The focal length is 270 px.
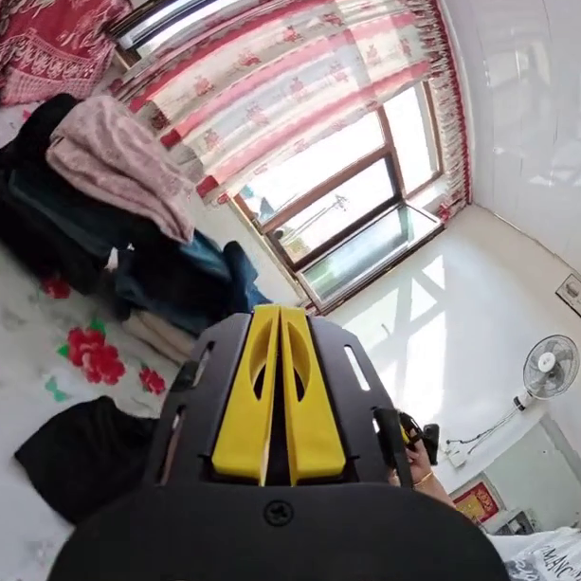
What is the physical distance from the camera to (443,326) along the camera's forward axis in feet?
6.92

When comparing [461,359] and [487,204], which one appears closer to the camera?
[461,359]

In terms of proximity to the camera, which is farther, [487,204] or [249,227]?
[487,204]

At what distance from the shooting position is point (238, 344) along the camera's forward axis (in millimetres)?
94

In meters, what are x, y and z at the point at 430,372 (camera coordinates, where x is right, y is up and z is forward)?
(1.162, -0.666, 1.949)

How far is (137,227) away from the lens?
19.76 inches

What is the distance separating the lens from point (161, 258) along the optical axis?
0.57m

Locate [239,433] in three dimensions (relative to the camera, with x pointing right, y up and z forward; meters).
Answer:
(-0.014, -0.039, 0.065)

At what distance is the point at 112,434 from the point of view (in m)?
0.36

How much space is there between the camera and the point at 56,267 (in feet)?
1.51

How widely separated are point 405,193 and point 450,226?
0.64m

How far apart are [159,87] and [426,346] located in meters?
2.68

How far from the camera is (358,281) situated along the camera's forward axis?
238.1cm

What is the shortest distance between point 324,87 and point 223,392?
79.68 inches

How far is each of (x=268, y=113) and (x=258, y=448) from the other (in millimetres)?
1863

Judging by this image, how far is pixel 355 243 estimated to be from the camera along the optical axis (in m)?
2.69

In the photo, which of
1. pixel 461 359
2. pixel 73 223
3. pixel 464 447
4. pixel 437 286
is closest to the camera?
pixel 73 223

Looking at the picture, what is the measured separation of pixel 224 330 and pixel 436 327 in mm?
2442

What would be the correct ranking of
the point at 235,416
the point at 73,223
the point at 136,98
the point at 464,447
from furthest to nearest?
1. the point at 464,447
2. the point at 136,98
3. the point at 73,223
4. the point at 235,416

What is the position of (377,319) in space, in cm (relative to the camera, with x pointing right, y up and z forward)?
(82.2, -27.0, 241.5)

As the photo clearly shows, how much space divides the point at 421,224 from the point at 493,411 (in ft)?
5.99

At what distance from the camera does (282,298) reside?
8.171 feet

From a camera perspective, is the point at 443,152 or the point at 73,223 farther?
the point at 443,152
